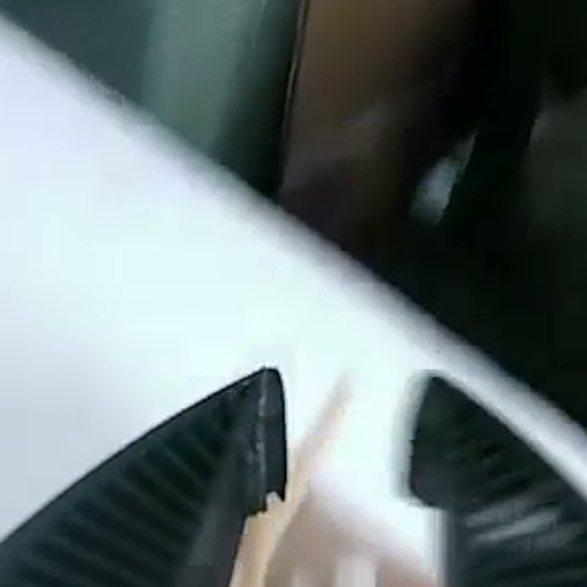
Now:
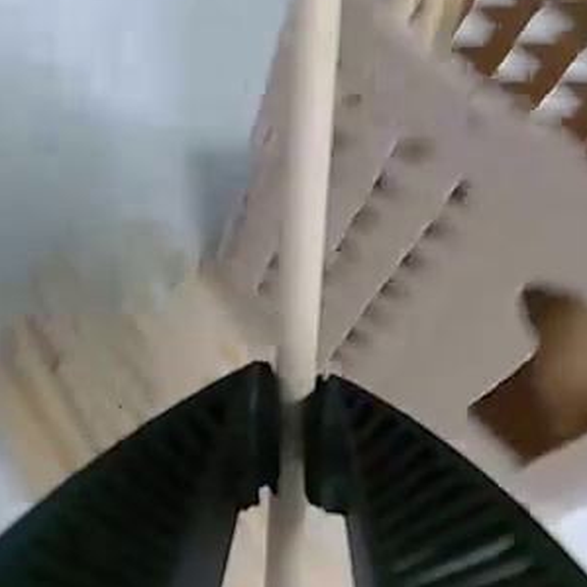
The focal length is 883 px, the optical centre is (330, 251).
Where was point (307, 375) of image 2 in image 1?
moved
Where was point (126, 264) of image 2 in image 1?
out of view
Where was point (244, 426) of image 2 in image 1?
on the gripper
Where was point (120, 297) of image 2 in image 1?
out of view
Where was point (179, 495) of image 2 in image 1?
on the gripper
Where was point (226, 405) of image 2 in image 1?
on the gripper
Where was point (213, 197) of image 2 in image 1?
out of view
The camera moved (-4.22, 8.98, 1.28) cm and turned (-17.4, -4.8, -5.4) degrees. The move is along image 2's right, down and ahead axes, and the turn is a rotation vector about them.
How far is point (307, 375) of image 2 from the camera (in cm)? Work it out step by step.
Match in image 1: it moved, so can't triangulate
Depth by eye ≈ 13.5 cm
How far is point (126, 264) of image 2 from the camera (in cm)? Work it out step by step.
Match in image 1: out of view, so can't triangulate
Depth by eye ≈ 29.4 cm
